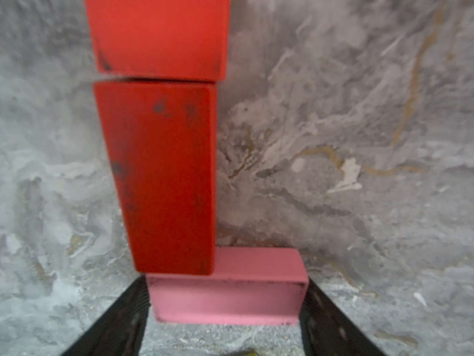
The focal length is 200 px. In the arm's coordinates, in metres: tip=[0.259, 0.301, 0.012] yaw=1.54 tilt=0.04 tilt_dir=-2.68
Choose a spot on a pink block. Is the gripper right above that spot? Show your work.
Pink block: pixel (253, 291)
Spot straight below the gripper: (225, 289)
Gap right in the image ~ 0.011 m
Gap up in the image ~ 0.017 m
Image right, in the arm's axes = (cos(yaw), sin(yaw)) = (cos(1.54), sin(1.54)) = (0.031, 1.000)
Image up, in the arm's axes = (-sin(yaw), cos(yaw)) = (-1.000, 0.031)
Move = gap right * image right + gap up * image up = 0.011 * (0.031, 1.000) + 0.017 * (-1.000, 0.031) = (-0.017, 0.012) m
New position = tip + move = (0.259, 0.301) + (-0.017, 0.012) = (0.242, 0.313) m
Length of the move = sqrt((-0.017)**2 + 0.012**2) = 0.021 m
Lined up (within 0.02 m)? 0.021 >= 0.02, so no
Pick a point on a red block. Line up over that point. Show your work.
Red block: pixel (158, 117)
Spot straight below the gripper: (225, 289)
Gap right in the image ~ -0.016 m
Gap up in the image ~ 0.078 m
Image right, in the arm's axes = (cos(yaw), sin(yaw)) = (cos(1.54), sin(1.54)) = (0.031, 1.000)
Image up, in the arm's axes = (-sin(yaw), cos(yaw)) = (-1.000, 0.031)
Move = gap right * image right + gap up * image up = -0.016 * (0.031, 1.000) + 0.078 * (-1.000, 0.031) = (-0.078, -0.014) m
New position = tip + move = (0.259, 0.301) + (-0.078, -0.014) = (0.181, 0.287) m
Length of the move = sqrt((-0.078)**2 + (-0.014)**2) = 0.079 m
Already lined up (within 0.02 m)? 0.079 >= 0.02, so no
